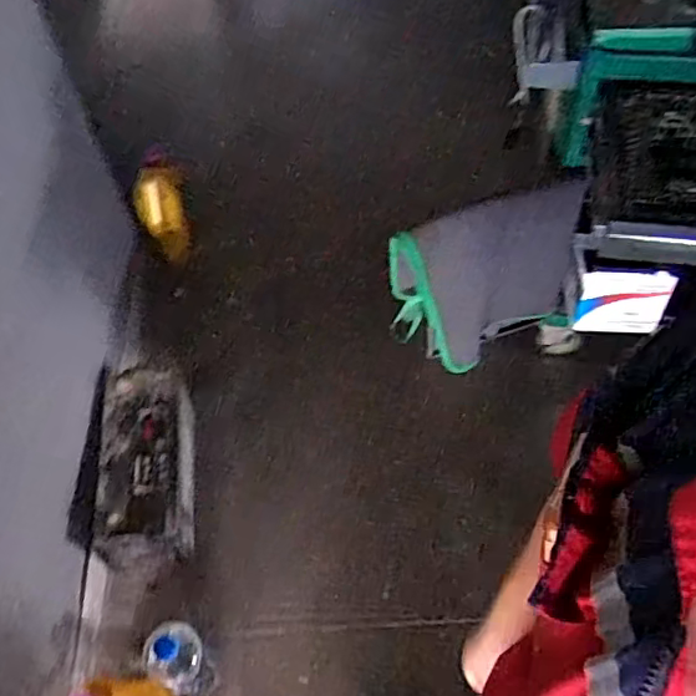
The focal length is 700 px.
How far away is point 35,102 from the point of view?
1.409 metres

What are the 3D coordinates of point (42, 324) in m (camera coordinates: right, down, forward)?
(-0.680, -0.053, 1.557)

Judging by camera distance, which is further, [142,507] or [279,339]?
[279,339]

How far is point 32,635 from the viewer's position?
131.1cm

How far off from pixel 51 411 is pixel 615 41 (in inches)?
50.71

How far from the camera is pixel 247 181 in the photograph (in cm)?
174.6

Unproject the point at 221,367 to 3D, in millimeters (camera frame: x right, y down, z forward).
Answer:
(-292, 46, 1610)

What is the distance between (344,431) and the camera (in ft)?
5.666

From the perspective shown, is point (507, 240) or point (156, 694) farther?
point (507, 240)

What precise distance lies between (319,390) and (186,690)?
697 millimetres

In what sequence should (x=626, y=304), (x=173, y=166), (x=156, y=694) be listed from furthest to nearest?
(x=173, y=166) → (x=626, y=304) → (x=156, y=694)

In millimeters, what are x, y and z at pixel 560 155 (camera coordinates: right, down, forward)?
(378, -343, 1240)

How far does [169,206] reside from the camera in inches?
75.32

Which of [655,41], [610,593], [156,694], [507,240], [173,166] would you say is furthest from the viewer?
[173,166]

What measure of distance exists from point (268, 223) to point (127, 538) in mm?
864

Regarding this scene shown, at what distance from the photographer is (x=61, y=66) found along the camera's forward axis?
1376 mm

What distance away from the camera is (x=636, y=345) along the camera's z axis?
175.9 cm

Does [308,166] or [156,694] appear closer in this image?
[156,694]

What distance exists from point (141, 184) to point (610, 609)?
1.744m

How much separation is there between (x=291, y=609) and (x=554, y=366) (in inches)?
34.08

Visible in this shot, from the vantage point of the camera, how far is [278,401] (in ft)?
5.463

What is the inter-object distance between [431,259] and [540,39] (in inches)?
17.89

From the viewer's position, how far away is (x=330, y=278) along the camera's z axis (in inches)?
64.62
